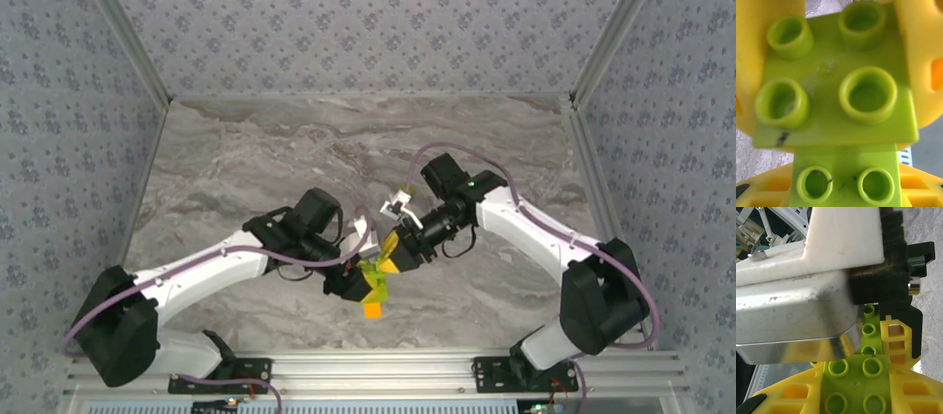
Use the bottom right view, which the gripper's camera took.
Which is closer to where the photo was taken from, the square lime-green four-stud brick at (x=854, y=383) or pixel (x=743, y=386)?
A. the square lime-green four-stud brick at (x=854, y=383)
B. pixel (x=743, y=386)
A
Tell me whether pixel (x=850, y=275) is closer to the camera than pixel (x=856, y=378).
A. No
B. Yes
B
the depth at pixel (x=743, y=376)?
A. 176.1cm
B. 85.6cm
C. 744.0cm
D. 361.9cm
B
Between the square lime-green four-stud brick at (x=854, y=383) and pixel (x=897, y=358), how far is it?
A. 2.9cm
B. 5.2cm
B
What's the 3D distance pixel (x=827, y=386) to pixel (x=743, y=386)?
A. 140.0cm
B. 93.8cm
B
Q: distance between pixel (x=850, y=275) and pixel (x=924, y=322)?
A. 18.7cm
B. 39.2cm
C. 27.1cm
C
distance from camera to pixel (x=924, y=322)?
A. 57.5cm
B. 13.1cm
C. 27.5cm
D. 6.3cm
C
